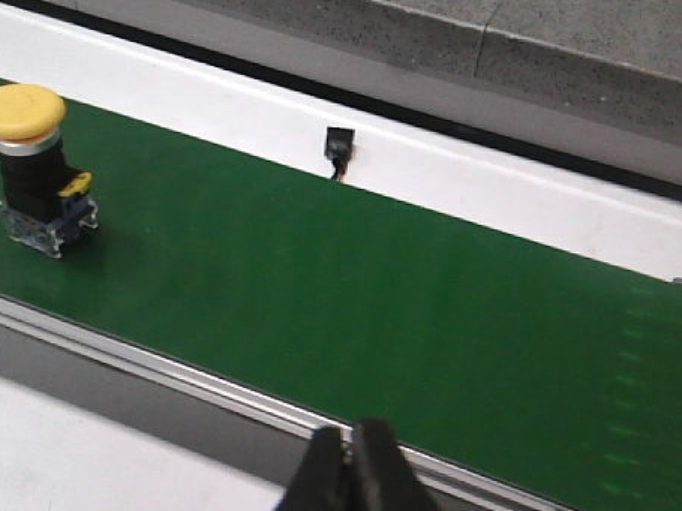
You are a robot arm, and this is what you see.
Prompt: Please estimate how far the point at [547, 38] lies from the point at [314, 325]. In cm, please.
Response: Approximately 29cm.

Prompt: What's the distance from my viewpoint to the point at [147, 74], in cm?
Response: Approximately 62cm.

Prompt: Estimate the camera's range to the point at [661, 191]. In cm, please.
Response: Approximately 54cm.

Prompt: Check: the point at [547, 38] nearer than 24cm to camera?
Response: No.

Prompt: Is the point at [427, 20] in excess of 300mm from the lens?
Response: Yes.

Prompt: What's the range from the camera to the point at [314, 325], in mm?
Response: Approximately 337mm.

